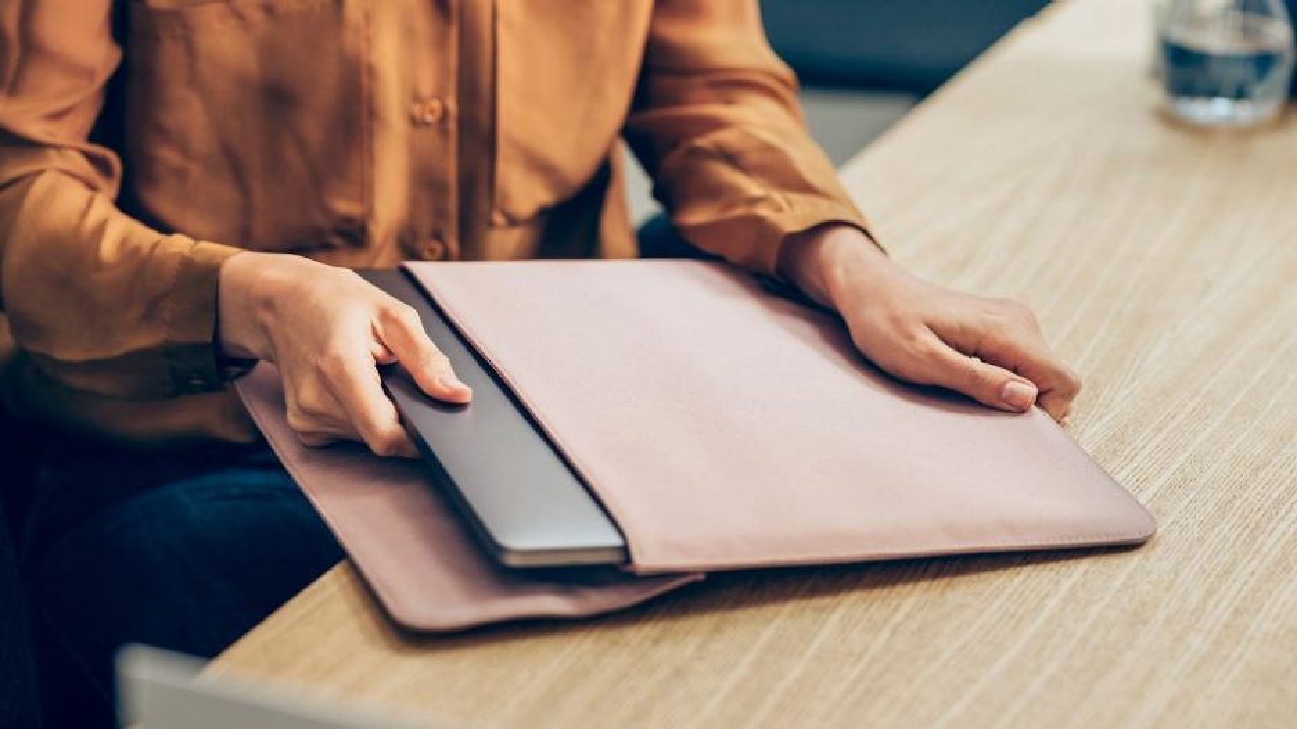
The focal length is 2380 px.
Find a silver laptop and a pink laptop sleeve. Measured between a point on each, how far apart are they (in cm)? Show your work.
Silver laptop: pixel (498, 459), depth ≈ 109.8 cm
Pink laptop sleeve: pixel (703, 448), depth ≈ 112.2 cm
Difference in the image plane ≈ 9.5 cm
Depth difference = 112.2 - 109.8 = 2.4 cm
Distance = √(difference in the image plane² + depth difference²) = √(9.5² + 2.4²) = 9.8 cm
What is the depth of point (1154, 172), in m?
1.601
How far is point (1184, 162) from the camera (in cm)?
161.9
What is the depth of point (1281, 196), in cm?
156.3
